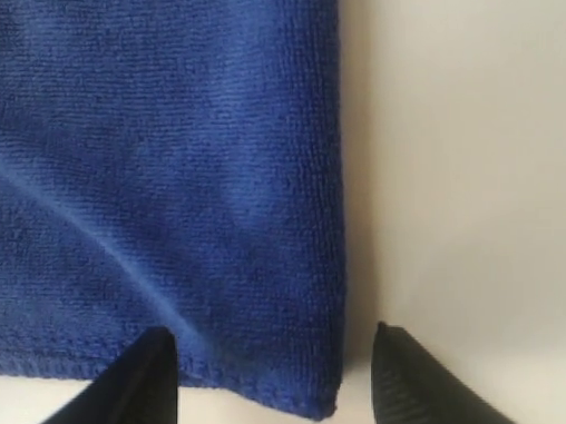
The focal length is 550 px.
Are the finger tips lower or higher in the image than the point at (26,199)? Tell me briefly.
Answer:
The finger tips are lower in the image.
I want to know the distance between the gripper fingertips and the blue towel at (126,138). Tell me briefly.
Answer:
Around 0.062 meters, I'd say.
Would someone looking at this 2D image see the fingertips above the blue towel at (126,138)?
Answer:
No.
